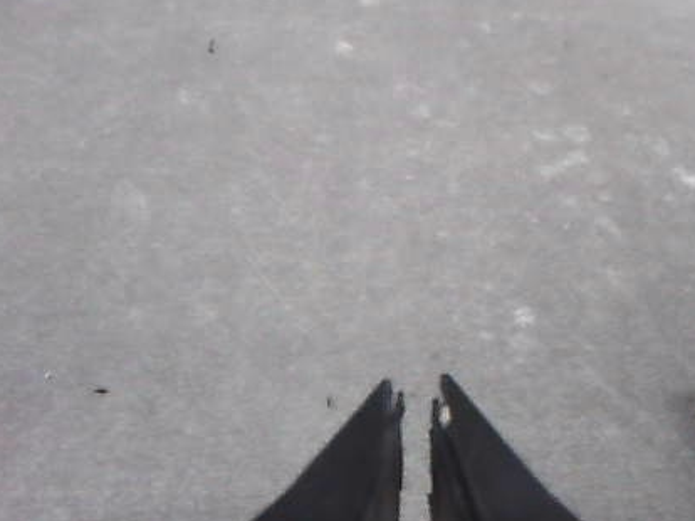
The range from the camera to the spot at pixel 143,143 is 0.37 m.
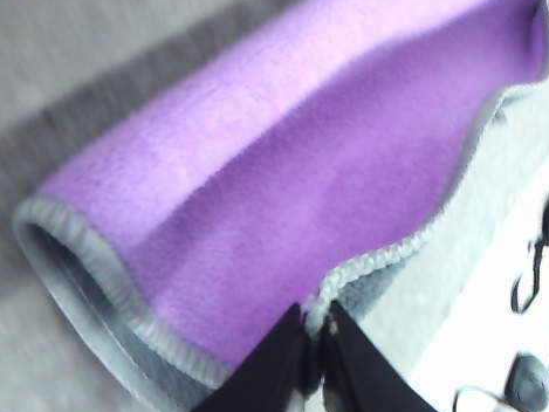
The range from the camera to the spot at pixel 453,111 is 0.23 m.
